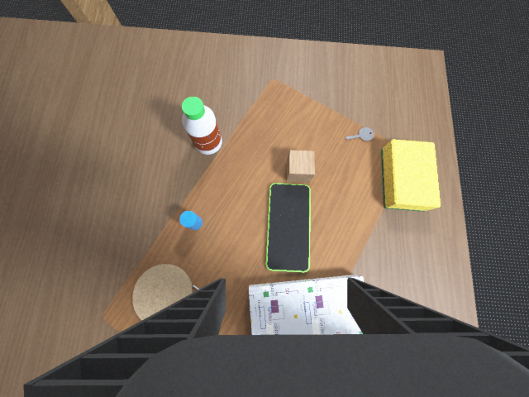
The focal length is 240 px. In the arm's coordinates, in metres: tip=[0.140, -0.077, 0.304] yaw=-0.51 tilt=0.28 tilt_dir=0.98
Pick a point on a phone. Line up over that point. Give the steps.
Phone: pixel (288, 227)
Where the gripper would land: (267, 268)
Offset right in the image: about 0.036 m
Offset up in the image: about 0.067 m
Image right, in the arm's axes = (cos(yaw), sin(yaw)) = (cos(-0.51), sin(-0.51)) = (0.873, -0.488)
Image up, in the arm's axes = (-sin(yaw), cos(yaw)) = (0.488, 0.873)
Move = offset right * image right + offset up * image up = 0.036 * (0.873, -0.488) + 0.067 * (0.488, 0.873) = (0.064, 0.041) m
Goal = tip + move = (0.140, -0.077) + (0.064, 0.041) = (0.204, -0.036) m
Distance to move = sqrt(0.064^2 + 0.041^2) = 0.076 m
Already lined up (within 0.02 m)? 0.076 >= 0.02, so no
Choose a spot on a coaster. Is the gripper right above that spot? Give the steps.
Coaster: pixel (159, 289)
Where the gripper would land: (267, 268)
Offset right in the image: about -0.171 m
Offset up in the image: about -0.029 m
Image right, in the arm's axes = (cos(yaw), sin(yaw)) = (cos(-0.51), sin(-0.51)) = (0.873, -0.488)
Image up, in the arm's axes = (-sin(yaw), cos(yaw)) = (0.488, 0.873)
Move = offset right * image right + offset up * image up = -0.171 * (0.873, -0.488) + (-0.029) * (0.488, 0.873) = (-0.163, 0.058) m
Goal = tip + move = (0.140, -0.077) + (-0.163, 0.058) = (-0.023, -0.019) m
Distance to move = sqrt((-0.163)^2 + 0.058^2) = 0.173 m
Lined up (within 0.02 m)? 0.173 >= 0.02, so no
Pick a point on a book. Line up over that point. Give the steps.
Book: pixel (302, 307)
Where the gripper would land: (267, 268)
Offset right in the image: about 0.049 m
Offset up in the image: about -0.053 m
Image right, in the arm's axes = (cos(yaw), sin(yaw)) = (cos(-0.51), sin(-0.51)) = (0.873, -0.488)
Image up, in the arm's axes = (-sin(yaw), cos(yaw)) = (0.488, 0.873)
Move = offset right * image right + offset up * image up = 0.049 * (0.873, -0.488) + (-0.053) * (0.488, 0.873) = (0.017, -0.070) m
Goal = tip + move = (0.140, -0.077) + (0.017, -0.070) = (0.157, -0.147) m
Distance to move = sqrt(0.017^2 + (-0.070)^2) = 0.072 m
Already lined up (within 0.02 m)? 0.072 >= 0.02, so no
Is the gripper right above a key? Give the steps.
Key: pixel (363, 135)
Where the gripper would land: (267, 268)
Offset right in the image: about 0.182 m
Offset up in the image: about 0.242 m
Image right, in the arm's axes = (cos(yaw), sin(yaw)) = (cos(-0.51), sin(-0.51)) = (0.873, -0.488)
Image up, in the arm's axes = (-sin(yaw), cos(yaw)) = (0.488, 0.873)
Move = offset right * image right + offset up * image up = 0.182 * (0.873, -0.488) + 0.242 * (0.488, 0.873) = (0.277, 0.122) m
Goal = tip + move = (0.140, -0.077) + (0.277, 0.122) = (0.417, 0.045) m
Distance to move = sqrt(0.277^2 + 0.122^2) = 0.303 m
Lined up (within 0.02 m)? 0.303 >= 0.02, so no
